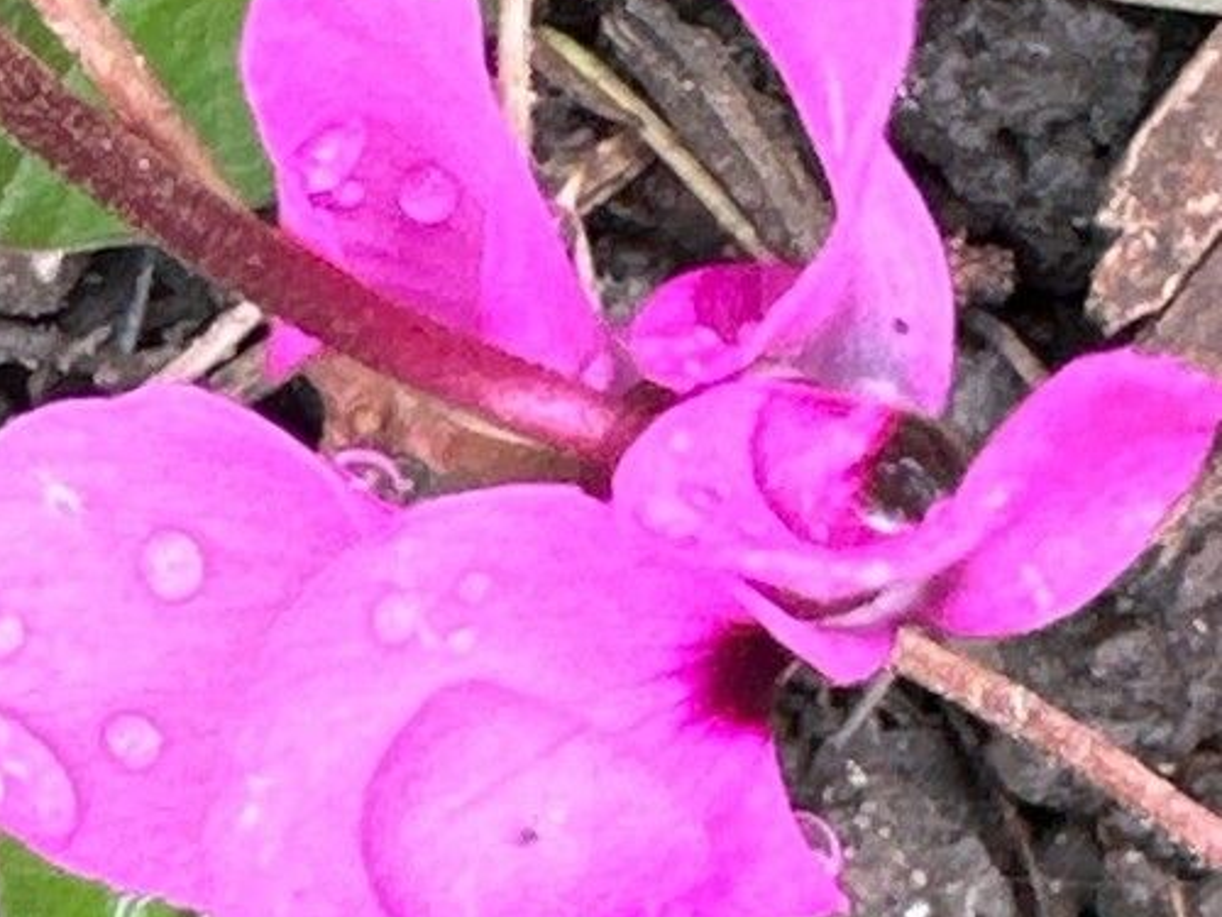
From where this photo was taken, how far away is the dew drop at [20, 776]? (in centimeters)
roughly 9.2 centimeters
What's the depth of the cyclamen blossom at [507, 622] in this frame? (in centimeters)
roughly 8.7 centimeters
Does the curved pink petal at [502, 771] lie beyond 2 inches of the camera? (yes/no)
yes
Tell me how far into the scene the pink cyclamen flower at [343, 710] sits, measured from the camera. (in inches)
roughly 3.4 inches
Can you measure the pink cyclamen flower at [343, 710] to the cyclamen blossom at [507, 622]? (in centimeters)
roughly 0.4 centimeters
